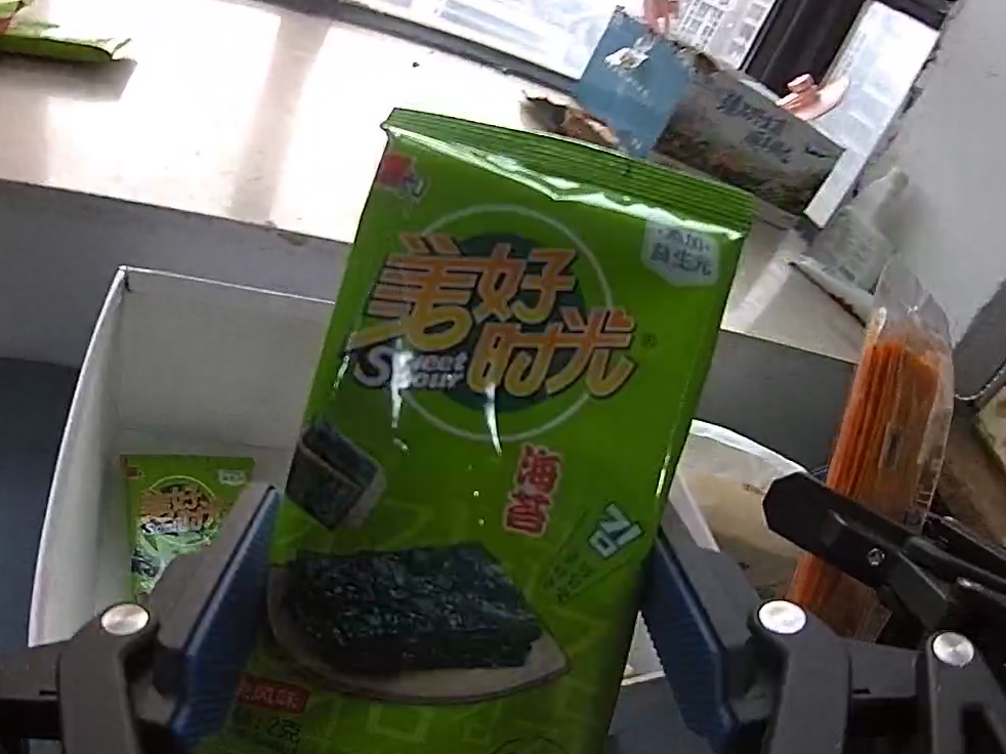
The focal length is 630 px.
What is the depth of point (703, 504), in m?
0.373
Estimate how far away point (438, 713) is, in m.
0.097
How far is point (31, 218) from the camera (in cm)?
28.5
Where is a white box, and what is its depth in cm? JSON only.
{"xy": [97, 359], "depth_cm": 23.9}
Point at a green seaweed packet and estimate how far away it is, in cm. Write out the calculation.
Position in the image: (507, 441)
Edge pixels: (297, 436), (657, 542)
Apparent size = √((657 - 297)² + (542 - 436)²) = 375 px
Real size ≈ 6.6 cm
Distance = focal length · real size / apparent size = 630 · 6.6 / 375 = 11.1 cm
